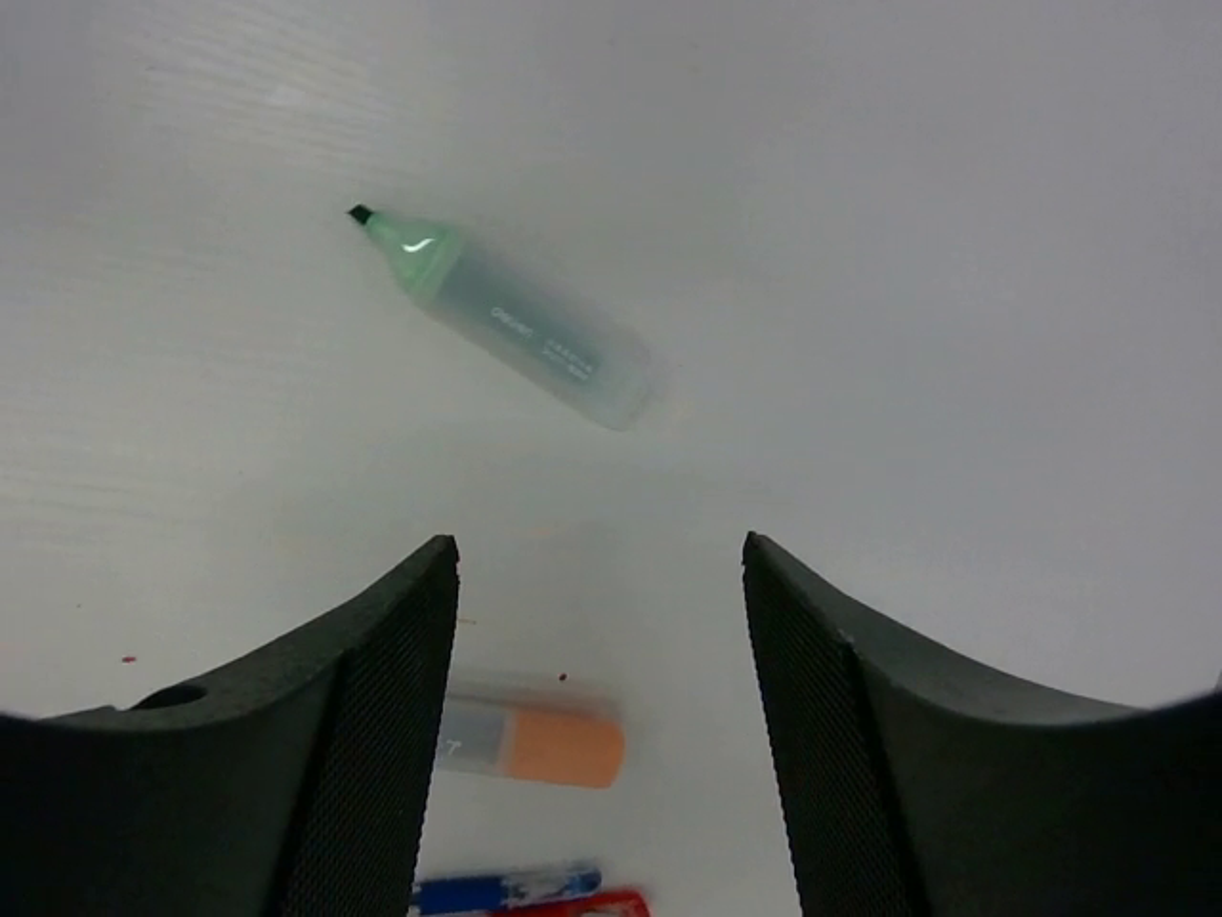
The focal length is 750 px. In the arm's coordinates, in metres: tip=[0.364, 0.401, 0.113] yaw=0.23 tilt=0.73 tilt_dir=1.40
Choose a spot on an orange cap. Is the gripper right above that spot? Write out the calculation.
Orange cap: pixel (575, 749)
Where the gripper would land: (495, 464)
Error right in the picture: about 0.022 m
Error up in the picture: about -0.100 m
Picture right, in the arm's axes = (cos(yaw), sin(yaw)) = (cos(0.23), sin(0.23)) = (0.974, 0.228)
Picture up, in the arm's axes = (-sin(yaw), cos(yaw)) = (-0.228, 0.974)
Move = error right * picture right + error up * picture up = 0.022 * (0.974, 0.228) + (-0.100) * (-0.228, 0.974) = (0.044, -0.092) m
Goal = tip + move = (0.364, 0.401) + (0.044, -0.092) = (0.408, 0.309) m
Length of the move = sqrt(0.044^2 + (-0.092)^2) = 0.102 m
Lined up (within 0.02 m)? 0.102 >= 0.02, so no
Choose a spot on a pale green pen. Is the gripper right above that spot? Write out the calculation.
Pale green pen: pixel (583, 358)
Where the gripper would land: (495, 464)
Error right in the picture: about 0.030 m
Error up in the picture: about 0.034 m
Picture right, in the arm's axes = (cos(yaw), sin(yaw)) = (cos(0.23), sin(0.23)) = (0.974, 0.228)
Picture up, in the arm's axes = (-sin(yaw), cos(yaw)) = (-0.228, 0.974)
Move = error right * picture right + error up * picture up = 0.030 * (0.974, 0.228) + 0.034 * (-0.228, 0.974) = (0.021, 0.040) m
Goal = tip + move = (0.364, 0.401) + (0.021, 0.040) = (0.385, 0.441) m
Length of the move = sqrt(0.021^2 + 0.040^2) = 0.045 m
Lined up (within 0.02 m)? 0.045 >= 0.02, so no
